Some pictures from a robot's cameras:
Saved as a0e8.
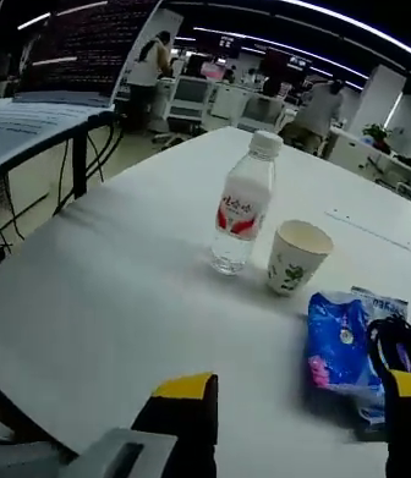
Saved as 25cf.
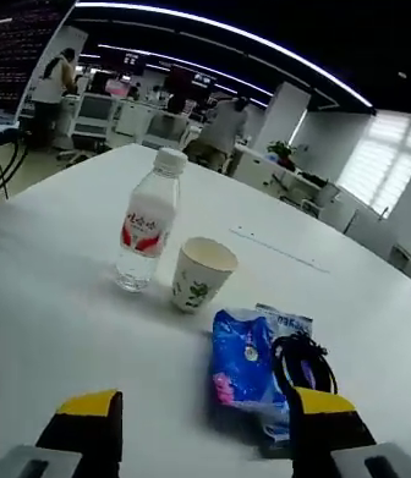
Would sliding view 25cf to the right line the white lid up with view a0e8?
Yes
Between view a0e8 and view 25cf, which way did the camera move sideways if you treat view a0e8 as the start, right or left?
Right
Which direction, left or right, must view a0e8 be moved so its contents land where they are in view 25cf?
Left
